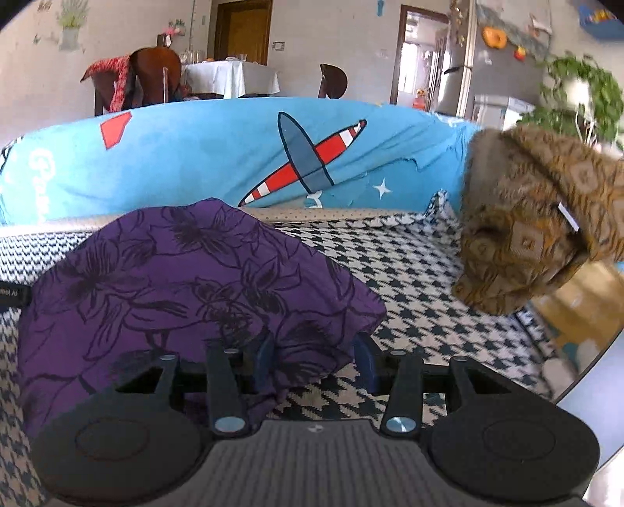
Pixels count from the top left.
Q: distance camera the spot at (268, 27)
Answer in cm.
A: 289.8 centimeters
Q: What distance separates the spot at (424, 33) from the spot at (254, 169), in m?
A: 4.148 meters
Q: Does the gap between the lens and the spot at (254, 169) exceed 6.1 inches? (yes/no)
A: yes
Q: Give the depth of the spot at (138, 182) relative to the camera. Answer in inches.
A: 14.3 inches
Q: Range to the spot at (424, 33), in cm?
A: 271.9 centimeters
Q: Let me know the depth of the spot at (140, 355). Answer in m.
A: 0.148 meters
